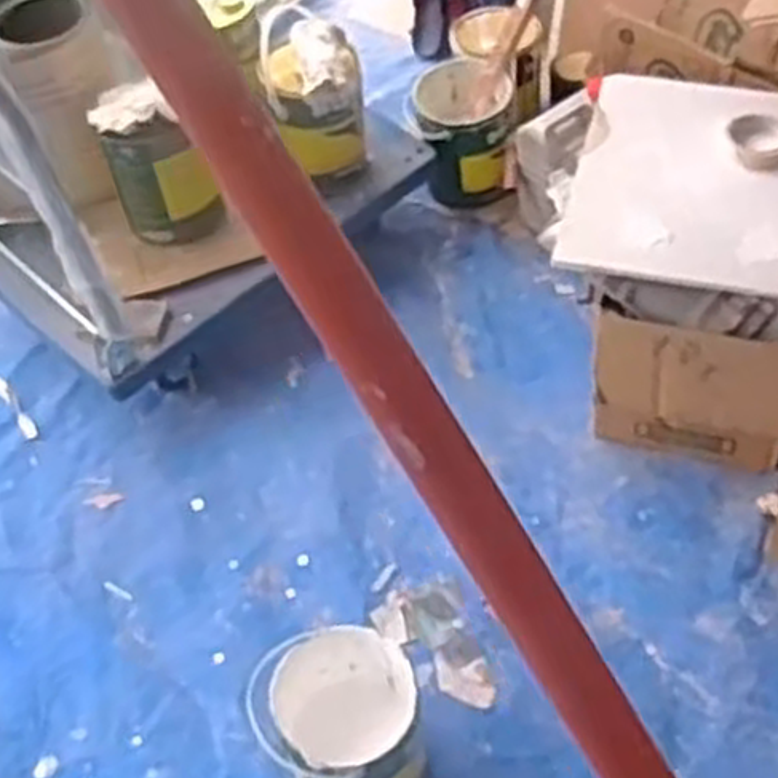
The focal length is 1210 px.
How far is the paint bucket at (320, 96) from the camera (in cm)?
193.4
